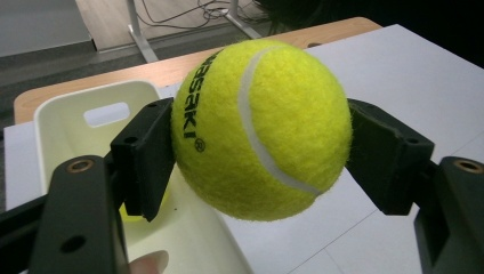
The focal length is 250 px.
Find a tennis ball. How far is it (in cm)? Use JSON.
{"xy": [260, 120], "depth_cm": 7.4}
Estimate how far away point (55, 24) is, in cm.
145.6
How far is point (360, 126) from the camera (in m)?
0.094
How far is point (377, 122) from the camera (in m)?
0.085
